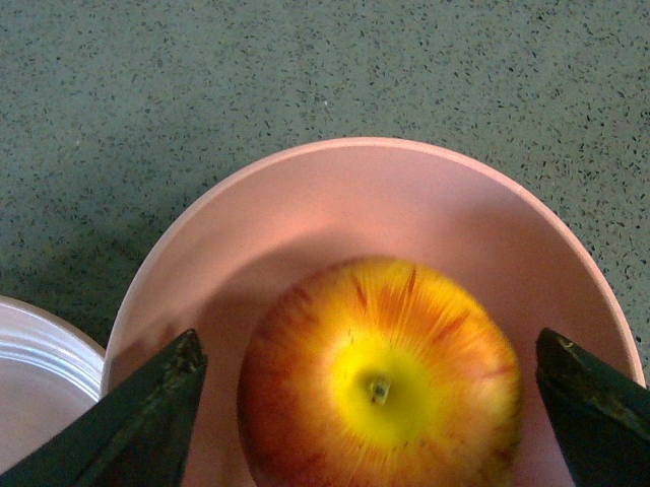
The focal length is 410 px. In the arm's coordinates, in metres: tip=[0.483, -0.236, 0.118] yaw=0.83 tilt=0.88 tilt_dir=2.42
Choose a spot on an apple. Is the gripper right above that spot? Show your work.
Apple: pixel (382, 384)
Going straight down, the gripper lands at: (360, 334)
Offset right in the picture ≈ 0.004 m
Offset up in the picture ≈ -0.012 m
Picture right, in the arm's axes = (cos(yaw), sin(yaw)) = (cos(0.83), sin(0.83)) = (0.675, 0.738)
Picture up, in the arm's axes = (-sin(yaw), cos(yaw)) = (-0.738, 0.675)
Move = offset right * picture right + offset up * picture up = 0.004 * (0.675, 0.738) + (-0.012) * (-0.738, 0.675) = (0.012, -0.005) m
Goal = tip + move = (0.483, -0.236) + (0.012, -0.005) = (0.495, -0.241) m
Distance to move = sqrt(0.012^2 + (-0.005)^2) = 0.013 m
Lined up (within 0.02 m)? 0.013 < 0.02, so yes
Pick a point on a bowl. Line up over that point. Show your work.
Bowl: pixel (335, 203)
Going straight down, the gripper lands at: (360, 334)
Offset right in the picture ≈ -0.006 m
Offset up in the picture ≈ 0.045 m
Picture right, in the arm's axes = (cos(yaw), sin(yaw)) = (cos(0.83), sin(0.83)) = (0.675, 0.738)
Picture up, in the arm's axes = (-sin(yaw), cos(yaw)) = (-0.738, 0.675)
Move = offset right * picture right + offset up * picture up = -0.006 * (0.675, 0.738) + 0.045 * (-0.738, 0.675) = (-0.037, 0.026) m
Goal = tip + move = (0.483, -0.236) + (-0.037, 0.026) = (0.446, -0.210) m
Distance to move = sqrt((-0.037)^2 + 0.026^2) = 0.045 m
Lined up before moving (within 0.02 m)? 0.045 >= 0.02, so no
